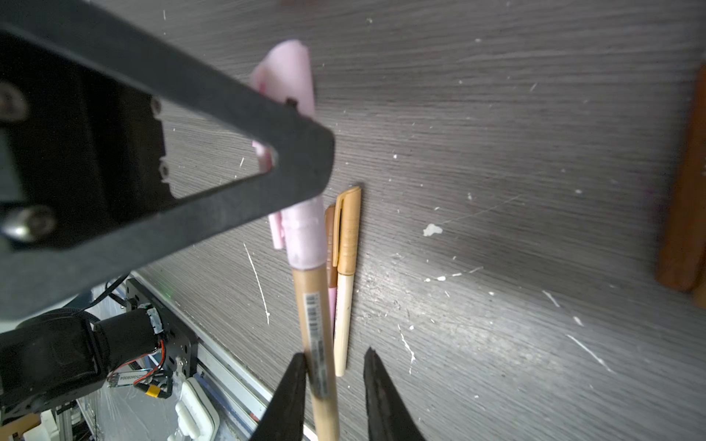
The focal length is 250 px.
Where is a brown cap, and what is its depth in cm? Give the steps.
Pixel: (346, 221)
Opposite edges: (342, 274), (349, 189)
Apparent size = √((349 - 342)² + (274 - 189)²) = 85 px
Physical size ≈ 5.5 cm
Depth = focal length · physical size / apparent size = 250 · 5.5 / 85 = 16.2 cm
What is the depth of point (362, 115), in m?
0.17
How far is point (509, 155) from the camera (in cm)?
12.7
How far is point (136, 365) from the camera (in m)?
0.37
